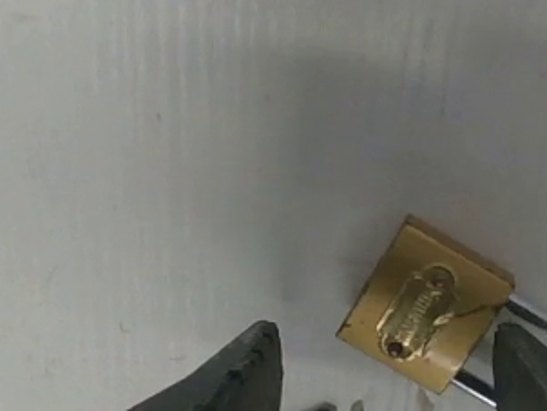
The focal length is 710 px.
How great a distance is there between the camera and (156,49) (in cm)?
15.3

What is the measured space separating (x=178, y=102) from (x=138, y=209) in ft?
0.09

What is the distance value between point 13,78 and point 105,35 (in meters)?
0.02

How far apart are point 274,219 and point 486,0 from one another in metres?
0.06

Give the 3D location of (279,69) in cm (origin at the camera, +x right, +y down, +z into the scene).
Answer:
(0.2, -2.7, 14.6)

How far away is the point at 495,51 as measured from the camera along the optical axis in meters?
0.13

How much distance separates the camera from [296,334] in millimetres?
162

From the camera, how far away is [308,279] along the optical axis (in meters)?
0.16

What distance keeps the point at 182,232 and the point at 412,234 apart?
2.07 inches

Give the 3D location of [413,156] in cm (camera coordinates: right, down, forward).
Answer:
(2.9, -1.0, 14.2)

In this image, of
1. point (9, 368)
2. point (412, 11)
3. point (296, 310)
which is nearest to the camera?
point (412, 11)

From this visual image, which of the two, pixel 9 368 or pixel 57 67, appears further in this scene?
pixel 9 368

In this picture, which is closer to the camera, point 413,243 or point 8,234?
point 413,243

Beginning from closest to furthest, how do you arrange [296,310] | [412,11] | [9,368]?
1. [412,11]
2. [296,310]
3. [9,368]

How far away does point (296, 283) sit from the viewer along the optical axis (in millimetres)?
158

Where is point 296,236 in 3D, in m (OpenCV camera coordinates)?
(0.005, 0.007, 0.155)

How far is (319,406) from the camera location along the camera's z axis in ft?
0.54

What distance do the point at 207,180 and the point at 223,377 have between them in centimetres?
5.8

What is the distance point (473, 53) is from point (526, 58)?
1.0cm

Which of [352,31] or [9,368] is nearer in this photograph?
[352,31]

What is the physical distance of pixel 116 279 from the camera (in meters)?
0.17

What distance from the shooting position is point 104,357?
0.18 m

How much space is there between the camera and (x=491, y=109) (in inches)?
5.32
